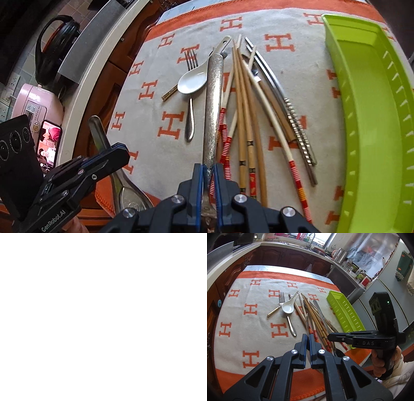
Query: Report the depth value at the white ceramic spoon at x=289, y=306.
(A) 0.264 meters
(B) 0.171 meters
Result: A
Query: How far is the point at x=253, y=303 from where the picture was taken?
(A) 0.144 meters
(B) 0.219 meters
Result: B
Query: Judging from the image, how far is the point at x=348, y=275 from the white ceramic spoon at x=289, y=306?
(A) 2.364 meters
(B) 0.893 meters
(C) 1.453 meters
Result: B
Query: how far away is the point at x=321, y=340 from the camera in this shot
(A) 0.245 meters
(B) 0.134 meters
Result: A
Query: Could you figure out which of the point at x=348, y=275 and the point at x=303, y=304 is farther away?
(A) the point at x=348, y=275
(B) the point at x=303, y=304
Result: A
Query: What distance is the point at x=352, y=325 from the camera at?
(A) 0.187 meters
(B) 0.096 meters
(C) 0.712 meters
(D) 0.365 meters
Result: D
Query: What's the z-distance of the point at x=330, y=334 from the camera?
(A) 0.179 meters
(B) 0.053 meters
(C) 0.029 meters
(D) 0.098 meters
Result: A
